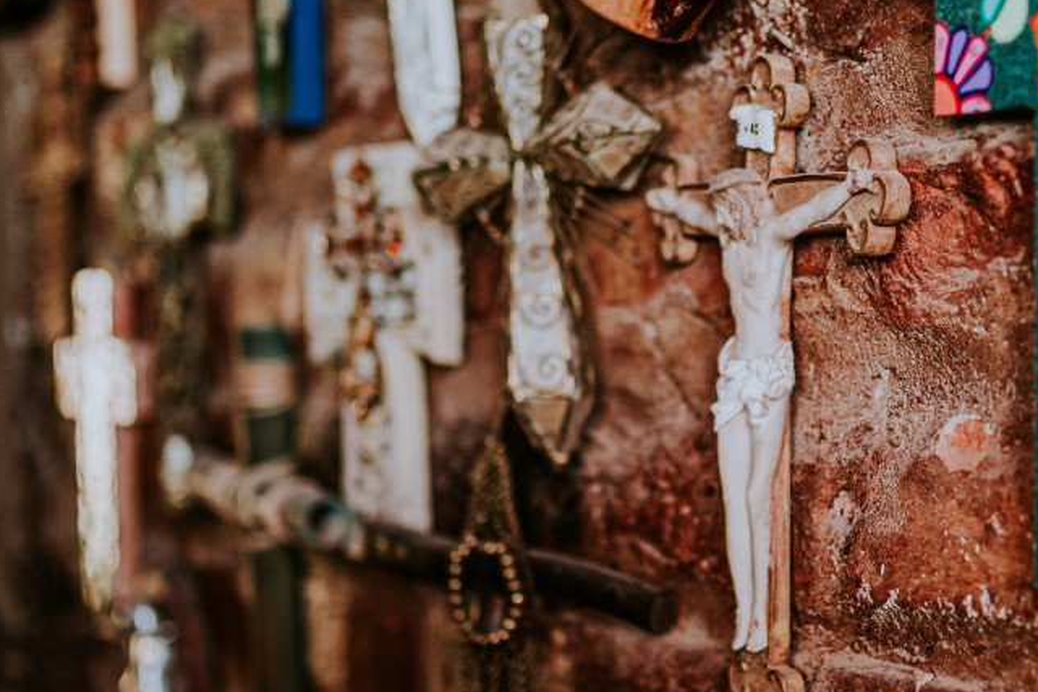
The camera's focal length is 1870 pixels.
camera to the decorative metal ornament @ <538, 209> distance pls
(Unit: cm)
Depth: 60.6 centimeters.

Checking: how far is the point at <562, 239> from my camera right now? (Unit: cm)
Close to 60.6 centimeters.

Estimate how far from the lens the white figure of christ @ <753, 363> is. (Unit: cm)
Looks like 53.9 centimeters.

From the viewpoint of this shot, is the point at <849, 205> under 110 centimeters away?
Yes

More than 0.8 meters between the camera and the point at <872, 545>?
No

